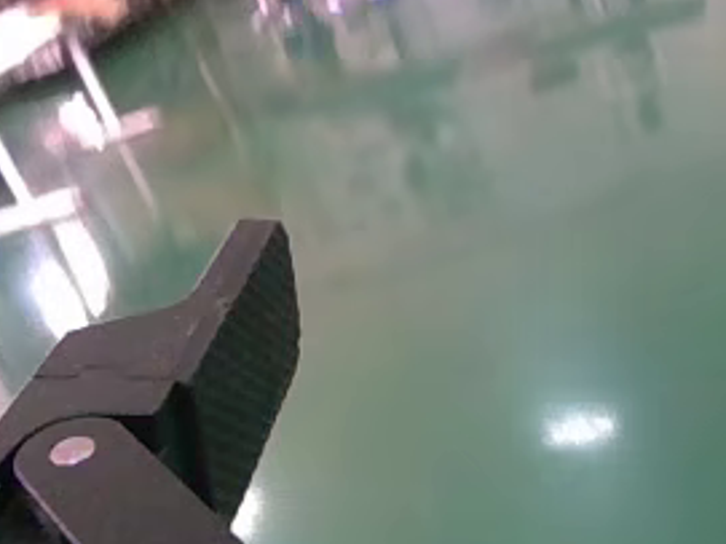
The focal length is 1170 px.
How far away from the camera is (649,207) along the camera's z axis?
3.06 metres

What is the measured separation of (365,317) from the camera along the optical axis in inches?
124.12

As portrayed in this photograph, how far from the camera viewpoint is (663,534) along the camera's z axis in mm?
2050

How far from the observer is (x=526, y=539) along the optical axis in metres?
2.20

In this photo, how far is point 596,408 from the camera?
2.43 m

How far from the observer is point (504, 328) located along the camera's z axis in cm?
283.1

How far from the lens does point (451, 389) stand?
2.71 m

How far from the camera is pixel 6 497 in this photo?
0.12 m
